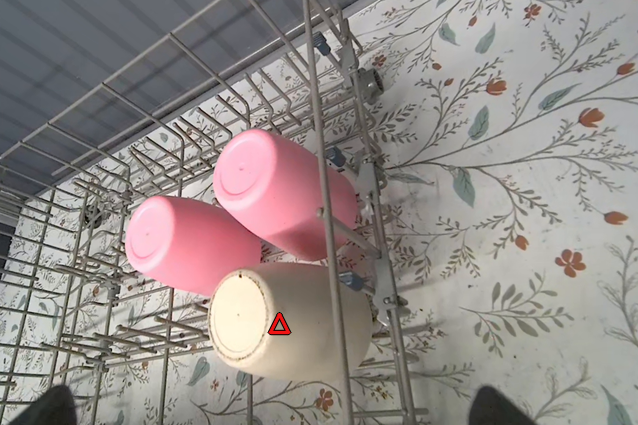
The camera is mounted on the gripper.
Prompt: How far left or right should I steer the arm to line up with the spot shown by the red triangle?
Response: 0.2 inches to the right.

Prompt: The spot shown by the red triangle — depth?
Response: Roughly 8.9 inches.

